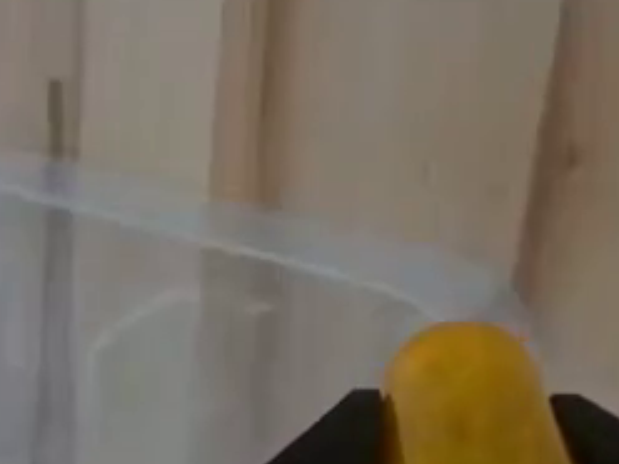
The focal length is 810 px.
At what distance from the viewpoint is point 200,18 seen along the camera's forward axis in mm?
236

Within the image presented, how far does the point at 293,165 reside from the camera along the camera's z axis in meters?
0.236

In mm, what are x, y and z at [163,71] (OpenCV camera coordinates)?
(-41, -46, 242)

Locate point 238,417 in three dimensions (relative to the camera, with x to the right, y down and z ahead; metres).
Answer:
(-0.022, 0.059, 0.257)

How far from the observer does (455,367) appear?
0.090 m

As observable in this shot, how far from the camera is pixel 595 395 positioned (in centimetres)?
22.2

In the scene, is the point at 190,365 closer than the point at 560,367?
No

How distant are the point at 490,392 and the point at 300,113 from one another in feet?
0.518

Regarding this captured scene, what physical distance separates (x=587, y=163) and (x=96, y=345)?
6.41 inches

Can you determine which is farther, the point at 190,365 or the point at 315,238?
the point at 190,365

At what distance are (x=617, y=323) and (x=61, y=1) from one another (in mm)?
183

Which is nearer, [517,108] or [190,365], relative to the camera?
[517,108]

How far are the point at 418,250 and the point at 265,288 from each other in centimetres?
4.8

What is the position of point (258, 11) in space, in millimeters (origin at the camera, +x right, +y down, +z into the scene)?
(-13, -60, 230)

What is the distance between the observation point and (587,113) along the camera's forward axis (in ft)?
0.685

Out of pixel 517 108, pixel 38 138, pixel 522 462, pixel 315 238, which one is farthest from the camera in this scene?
pixel 38 138

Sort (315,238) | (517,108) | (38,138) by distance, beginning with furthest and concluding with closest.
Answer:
(38,138)
(315,238)
(517,108)

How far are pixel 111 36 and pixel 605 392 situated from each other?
0.574 feet

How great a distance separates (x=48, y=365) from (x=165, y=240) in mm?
63

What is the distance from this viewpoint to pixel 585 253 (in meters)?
0.215

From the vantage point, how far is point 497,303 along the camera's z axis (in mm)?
225

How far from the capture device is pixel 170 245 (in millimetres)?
252

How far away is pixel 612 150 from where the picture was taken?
8.21 inches
